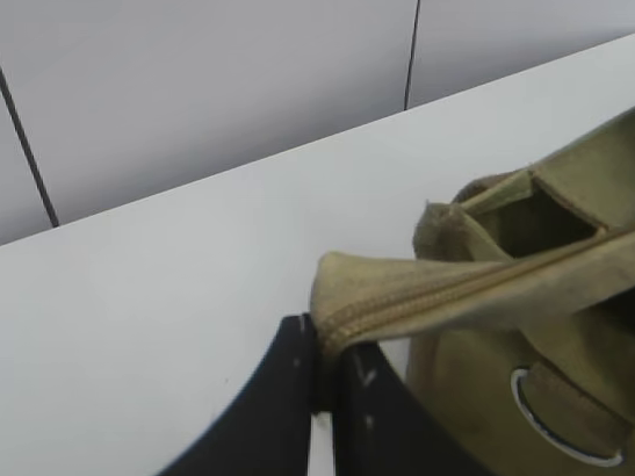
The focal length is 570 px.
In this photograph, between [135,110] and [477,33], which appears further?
[477,33]

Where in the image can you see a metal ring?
(555,425)

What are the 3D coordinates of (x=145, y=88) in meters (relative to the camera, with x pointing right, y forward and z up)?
(-0.134, 0.439, 0.116)

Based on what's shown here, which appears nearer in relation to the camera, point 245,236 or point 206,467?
point 206,467

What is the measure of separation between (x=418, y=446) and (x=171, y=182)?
46.3 centimetres

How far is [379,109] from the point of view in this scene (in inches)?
23.36

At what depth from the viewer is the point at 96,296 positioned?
383 millimetres

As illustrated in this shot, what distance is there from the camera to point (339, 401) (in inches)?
3.75

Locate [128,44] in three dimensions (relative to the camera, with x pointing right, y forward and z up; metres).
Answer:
(-0.138, 0.410, 0.141)

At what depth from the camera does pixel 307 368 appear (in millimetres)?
96

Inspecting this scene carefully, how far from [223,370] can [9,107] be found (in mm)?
235

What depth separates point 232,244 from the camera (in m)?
0.420

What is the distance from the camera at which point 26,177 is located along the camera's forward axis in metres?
0.422

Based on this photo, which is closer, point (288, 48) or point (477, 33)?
point (288, 48)

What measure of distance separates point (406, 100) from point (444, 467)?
0.573 meters

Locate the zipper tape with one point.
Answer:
(341, 297)

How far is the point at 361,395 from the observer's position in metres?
0.088

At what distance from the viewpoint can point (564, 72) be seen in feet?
2.049

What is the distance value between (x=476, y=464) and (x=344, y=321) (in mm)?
38
